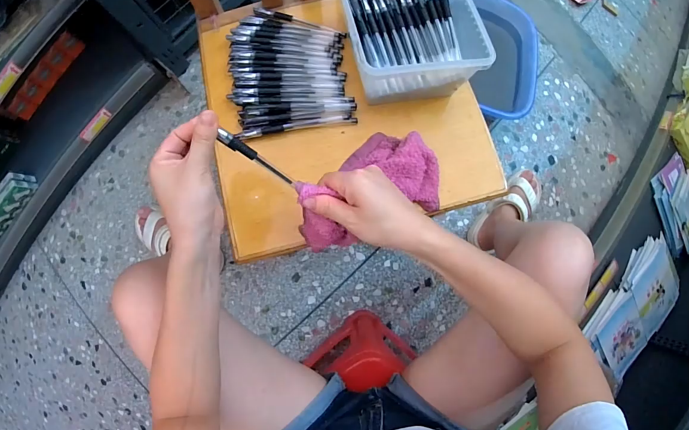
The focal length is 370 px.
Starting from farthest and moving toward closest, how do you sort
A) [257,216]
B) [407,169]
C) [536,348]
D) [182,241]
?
[257,216] > [407,169] > [536,348] > [182,241]

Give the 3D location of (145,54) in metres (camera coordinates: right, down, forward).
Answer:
(-0.446, -0.378, 0.696)

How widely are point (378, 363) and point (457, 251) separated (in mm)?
381

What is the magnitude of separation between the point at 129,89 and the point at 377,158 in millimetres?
641

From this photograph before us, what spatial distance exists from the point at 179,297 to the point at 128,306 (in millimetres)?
104

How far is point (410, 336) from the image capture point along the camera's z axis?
2.730 ft

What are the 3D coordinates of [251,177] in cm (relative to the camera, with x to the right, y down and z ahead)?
(-14.9, -6.0, 57.4)

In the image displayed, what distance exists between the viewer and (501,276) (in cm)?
33.5

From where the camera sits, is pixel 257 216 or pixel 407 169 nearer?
pixel 407 169

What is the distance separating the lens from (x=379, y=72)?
34.7 centimetres

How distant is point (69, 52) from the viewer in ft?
2.180

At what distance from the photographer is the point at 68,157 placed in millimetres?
703

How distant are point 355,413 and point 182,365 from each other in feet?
0.887

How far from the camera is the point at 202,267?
1.031 ft

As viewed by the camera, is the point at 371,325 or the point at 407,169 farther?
the point at 371,325

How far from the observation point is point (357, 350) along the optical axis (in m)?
0.664

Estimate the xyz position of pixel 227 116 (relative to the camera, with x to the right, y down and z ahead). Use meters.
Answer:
(-0.151, -0.131, 0.452)

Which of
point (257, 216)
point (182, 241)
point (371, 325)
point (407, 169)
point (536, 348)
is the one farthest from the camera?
point (371, 325)

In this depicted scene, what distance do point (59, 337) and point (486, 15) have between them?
59.43 inches

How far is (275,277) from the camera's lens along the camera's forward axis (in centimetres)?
82.8

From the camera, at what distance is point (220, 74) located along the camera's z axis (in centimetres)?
45.5

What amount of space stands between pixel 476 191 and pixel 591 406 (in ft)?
0.987

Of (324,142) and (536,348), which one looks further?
(324,142)
